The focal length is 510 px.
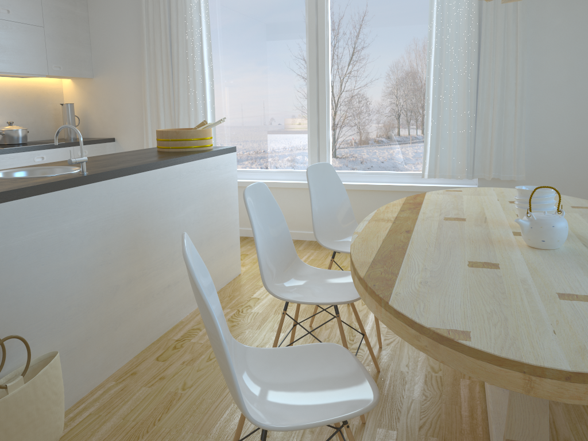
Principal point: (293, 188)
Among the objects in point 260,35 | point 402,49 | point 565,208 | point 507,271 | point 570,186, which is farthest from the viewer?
point 260,35

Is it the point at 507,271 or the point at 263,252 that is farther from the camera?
the point at 263,252

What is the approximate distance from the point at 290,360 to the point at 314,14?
353cm

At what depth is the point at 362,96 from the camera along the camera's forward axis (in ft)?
14.6

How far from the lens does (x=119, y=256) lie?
2414 mm

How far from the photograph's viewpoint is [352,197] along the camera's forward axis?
452 centimetres

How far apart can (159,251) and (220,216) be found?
2.49 ft

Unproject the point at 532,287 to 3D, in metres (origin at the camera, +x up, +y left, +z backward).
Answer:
(-0.27, -0.64, -1.37)

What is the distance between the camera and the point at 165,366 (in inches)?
96.3

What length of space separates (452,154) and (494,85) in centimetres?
62

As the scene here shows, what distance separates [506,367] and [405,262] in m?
0.63

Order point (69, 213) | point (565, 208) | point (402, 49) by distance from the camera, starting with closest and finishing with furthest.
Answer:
point (69, 213), point (565, 208), point (402, 49)

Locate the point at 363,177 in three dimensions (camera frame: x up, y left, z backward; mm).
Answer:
(95, -620, -4516)

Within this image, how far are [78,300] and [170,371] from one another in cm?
57

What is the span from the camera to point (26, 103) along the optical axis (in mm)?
4820

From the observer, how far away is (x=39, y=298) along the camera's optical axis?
1.95m

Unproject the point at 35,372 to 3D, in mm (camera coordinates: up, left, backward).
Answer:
(-688, 962, -1895)

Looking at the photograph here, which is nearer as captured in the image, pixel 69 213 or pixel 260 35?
pixel 69 213

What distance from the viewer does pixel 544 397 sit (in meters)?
0.97

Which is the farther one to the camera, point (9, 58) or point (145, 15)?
point (145, 15)

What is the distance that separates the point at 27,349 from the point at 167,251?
1.12m

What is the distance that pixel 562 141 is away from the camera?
12.9 ft

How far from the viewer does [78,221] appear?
214cm
